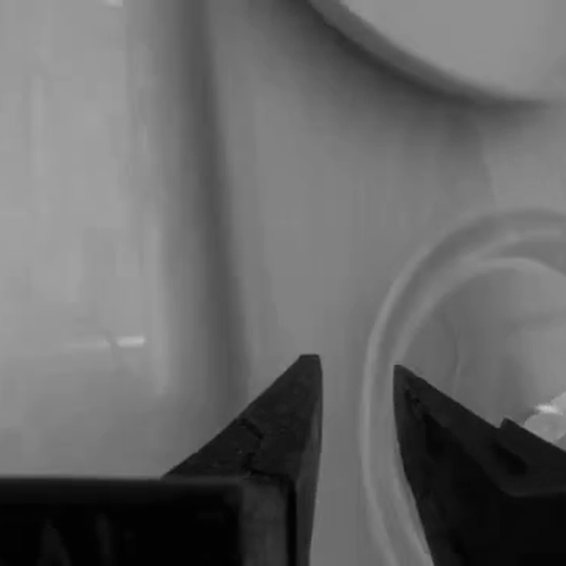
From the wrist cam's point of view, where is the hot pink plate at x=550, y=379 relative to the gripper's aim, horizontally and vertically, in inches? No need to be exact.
right 3 and down 1
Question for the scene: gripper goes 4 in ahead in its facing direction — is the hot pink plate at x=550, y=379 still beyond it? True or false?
False
